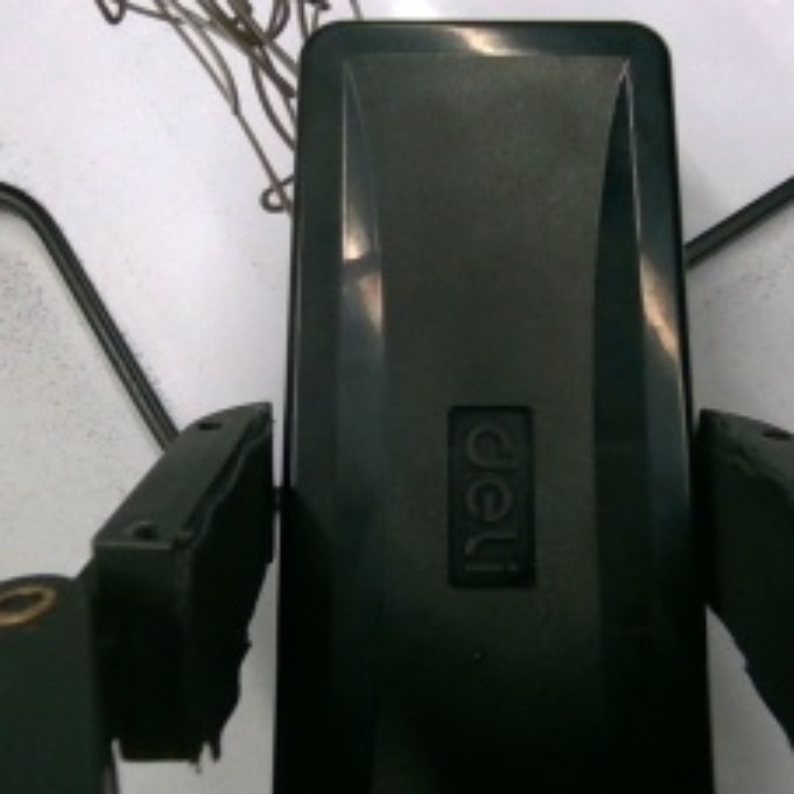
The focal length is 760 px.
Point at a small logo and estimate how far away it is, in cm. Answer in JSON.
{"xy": [491, 435], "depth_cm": 8.0}
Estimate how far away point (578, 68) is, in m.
0.087
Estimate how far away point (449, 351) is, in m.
0.081
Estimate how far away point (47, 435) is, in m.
0.125
